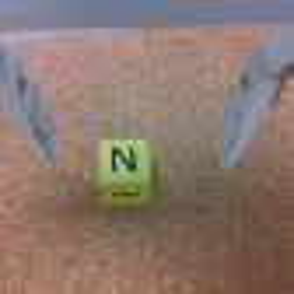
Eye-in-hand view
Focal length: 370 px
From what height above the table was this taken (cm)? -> 24.3 centimetres
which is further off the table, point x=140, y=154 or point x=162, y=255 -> Point x=140, y=154
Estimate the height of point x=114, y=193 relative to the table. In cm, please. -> 2.2 centimetres
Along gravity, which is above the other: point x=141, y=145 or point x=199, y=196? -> Point x=141, y=145
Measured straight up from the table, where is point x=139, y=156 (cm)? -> 3.7 centimetres
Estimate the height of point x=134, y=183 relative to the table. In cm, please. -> 3.5 centimetres
